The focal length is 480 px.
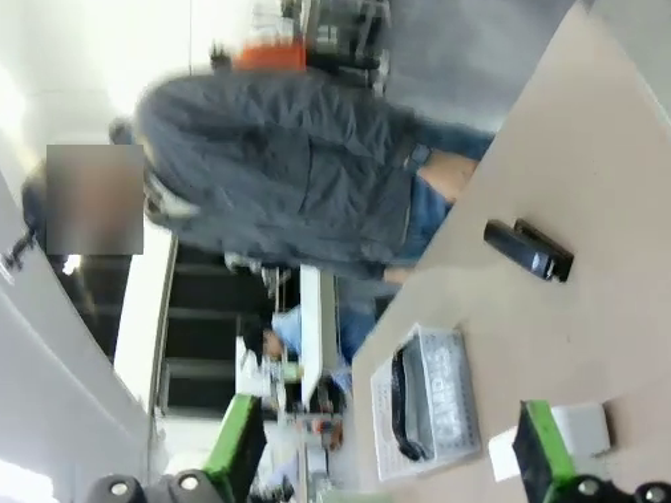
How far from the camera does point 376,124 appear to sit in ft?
2.733

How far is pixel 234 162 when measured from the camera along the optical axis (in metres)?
0.876

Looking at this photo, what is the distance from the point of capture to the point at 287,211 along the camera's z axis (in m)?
0.938

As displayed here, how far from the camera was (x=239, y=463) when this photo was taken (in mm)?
112

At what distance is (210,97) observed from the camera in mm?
840

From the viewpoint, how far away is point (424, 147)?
853mm

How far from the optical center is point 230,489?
0.332 ft

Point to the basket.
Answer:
(452, 390)
